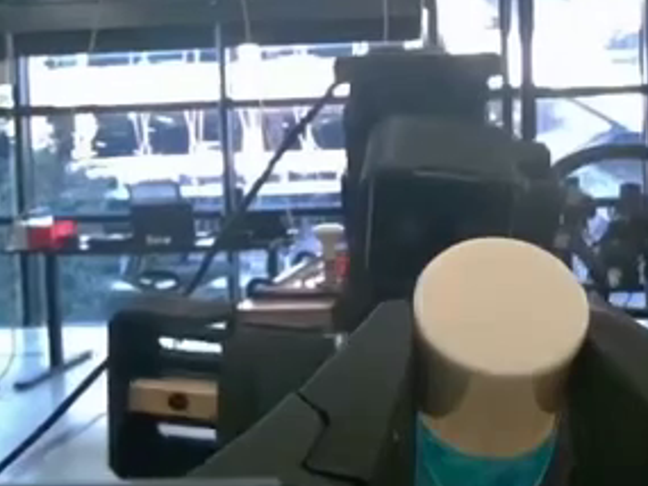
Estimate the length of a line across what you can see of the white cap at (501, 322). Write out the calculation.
Physical size ≈ 2.8 cm
Endpoints: (501, 239), (501, 455)
Apparent size = 455 - 239 = 216 px
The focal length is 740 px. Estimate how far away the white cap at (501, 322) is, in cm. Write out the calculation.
Depth = focal length * physical size / apparent size = 740 * 2.8 / 216 = 9.6 cm
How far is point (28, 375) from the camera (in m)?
3.968
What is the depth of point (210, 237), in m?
4.035
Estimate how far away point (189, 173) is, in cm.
439.2
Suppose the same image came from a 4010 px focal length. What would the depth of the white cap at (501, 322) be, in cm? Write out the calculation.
Depth = focal length * physical size / apparent size = 4010 * 2.8 / 216 = 52.0 cm
